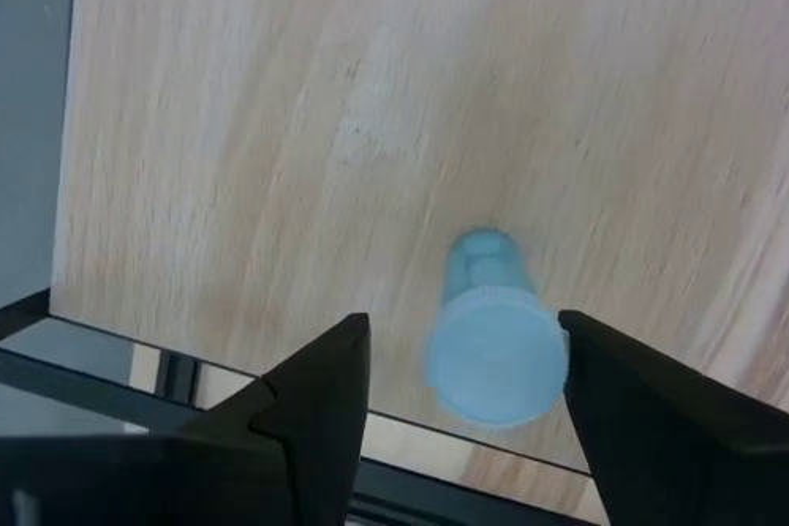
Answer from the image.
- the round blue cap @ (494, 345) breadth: 1.0 in
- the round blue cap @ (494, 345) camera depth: 3.6 in
